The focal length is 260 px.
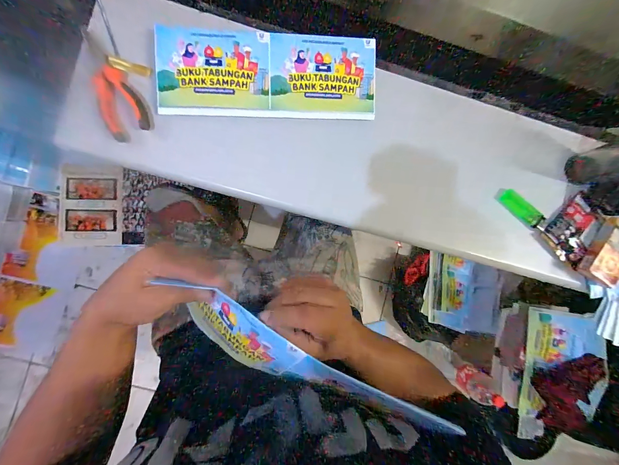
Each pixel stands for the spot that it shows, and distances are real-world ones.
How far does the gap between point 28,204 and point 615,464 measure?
2.520 m

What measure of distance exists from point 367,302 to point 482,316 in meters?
0.405

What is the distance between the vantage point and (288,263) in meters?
0.485

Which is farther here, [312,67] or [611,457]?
[611,457]

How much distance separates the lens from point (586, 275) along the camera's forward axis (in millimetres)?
419

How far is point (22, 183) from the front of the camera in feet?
2.854

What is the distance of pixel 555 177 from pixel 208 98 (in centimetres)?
56.3

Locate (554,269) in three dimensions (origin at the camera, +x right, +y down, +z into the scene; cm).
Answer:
(39.5, 6.0, 42.6)

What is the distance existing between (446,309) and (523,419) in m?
0.365

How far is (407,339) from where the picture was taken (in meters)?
1.034

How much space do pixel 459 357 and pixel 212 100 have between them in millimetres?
1137

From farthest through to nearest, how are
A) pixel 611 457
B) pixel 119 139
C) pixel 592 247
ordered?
pixel 611 457
pixel 592 247
pixel 119 139

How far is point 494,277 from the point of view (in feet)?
2.977

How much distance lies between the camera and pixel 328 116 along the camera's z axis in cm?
39.1

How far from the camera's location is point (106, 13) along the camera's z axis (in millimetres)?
371

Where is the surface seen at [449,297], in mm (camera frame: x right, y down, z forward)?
(508, 234, 955)

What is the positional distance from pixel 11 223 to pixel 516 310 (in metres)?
1.708

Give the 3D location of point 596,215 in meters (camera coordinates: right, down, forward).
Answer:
(0.458, -0.027, 0.421)

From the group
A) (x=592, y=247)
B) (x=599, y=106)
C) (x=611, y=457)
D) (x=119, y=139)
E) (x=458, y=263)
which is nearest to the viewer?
(x=119, y=139)

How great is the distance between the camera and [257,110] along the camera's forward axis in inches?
14.86

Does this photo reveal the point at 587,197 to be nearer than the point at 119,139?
No

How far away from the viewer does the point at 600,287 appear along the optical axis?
16.52 inches

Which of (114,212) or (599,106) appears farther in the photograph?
(114,212)
